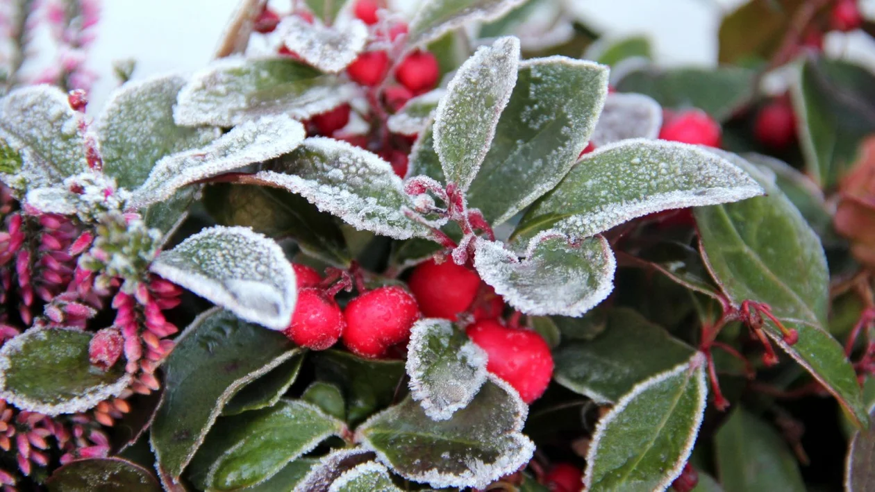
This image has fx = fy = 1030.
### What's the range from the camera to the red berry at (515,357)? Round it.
0.11 metres.

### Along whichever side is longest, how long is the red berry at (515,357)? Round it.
0.01 metres.

